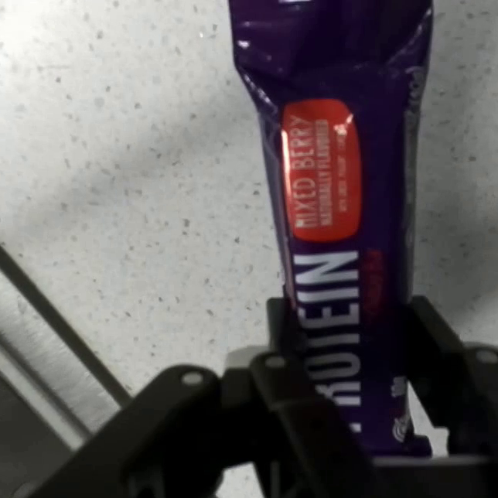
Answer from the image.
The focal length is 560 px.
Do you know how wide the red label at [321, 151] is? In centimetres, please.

1.8 cm.

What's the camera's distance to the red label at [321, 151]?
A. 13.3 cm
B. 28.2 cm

A.

